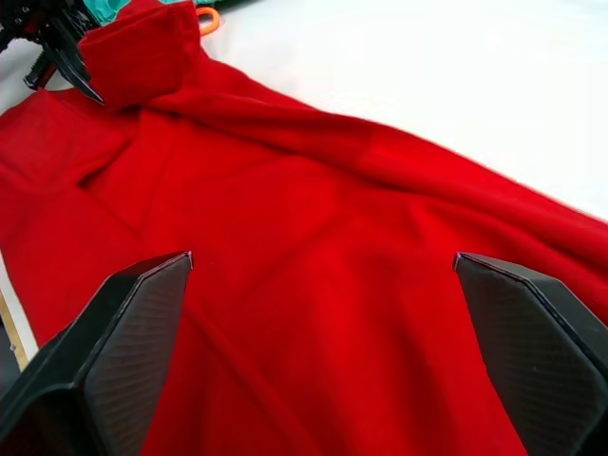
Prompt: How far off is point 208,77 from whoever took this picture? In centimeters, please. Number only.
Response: 26.3

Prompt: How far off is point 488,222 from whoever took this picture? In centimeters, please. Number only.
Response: 16.6

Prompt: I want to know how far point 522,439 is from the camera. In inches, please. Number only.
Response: 2.9

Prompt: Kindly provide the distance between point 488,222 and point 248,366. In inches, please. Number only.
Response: 4.8

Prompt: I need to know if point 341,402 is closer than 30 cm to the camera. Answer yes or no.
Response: yes

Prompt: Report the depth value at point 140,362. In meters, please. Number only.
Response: 0.069

